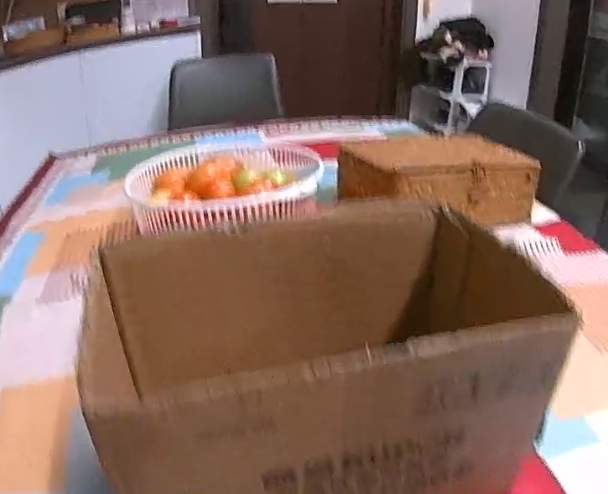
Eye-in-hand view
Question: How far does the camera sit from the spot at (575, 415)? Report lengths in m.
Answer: 0.360 meters

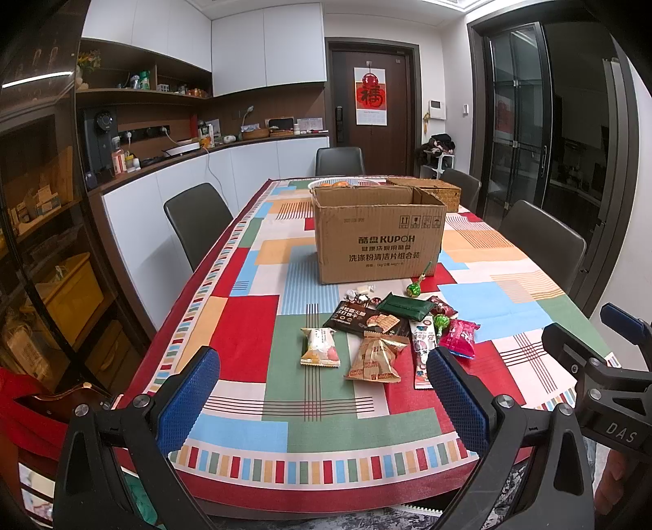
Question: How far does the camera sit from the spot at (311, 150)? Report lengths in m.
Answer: 2.019 meters

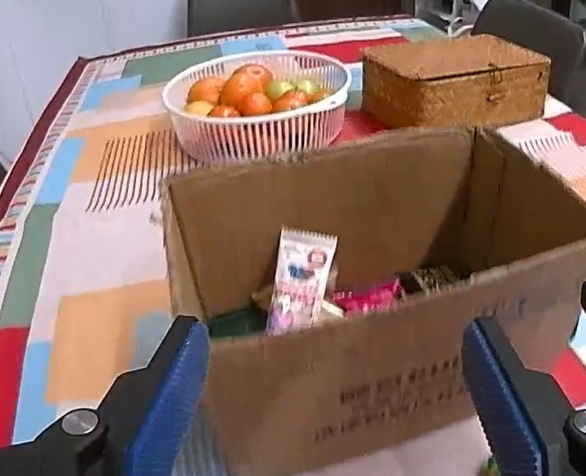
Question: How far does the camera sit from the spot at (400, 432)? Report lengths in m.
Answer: 0.299 meters

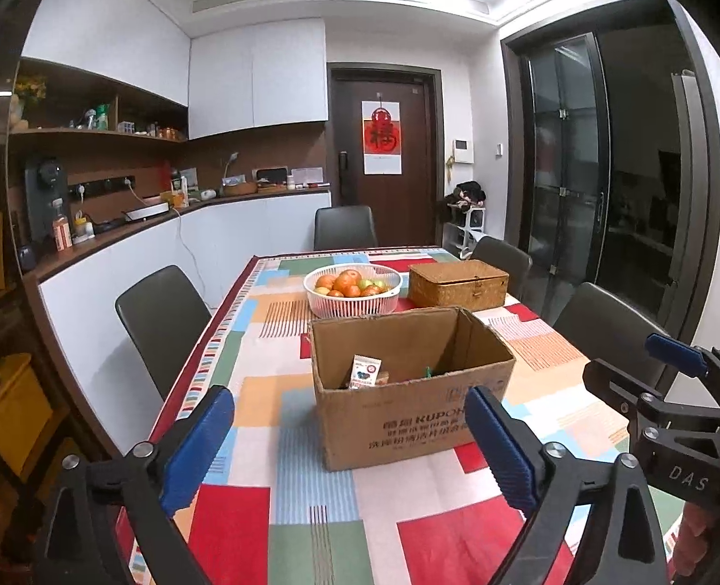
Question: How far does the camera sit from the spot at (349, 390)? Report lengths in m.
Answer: 0.278 meters

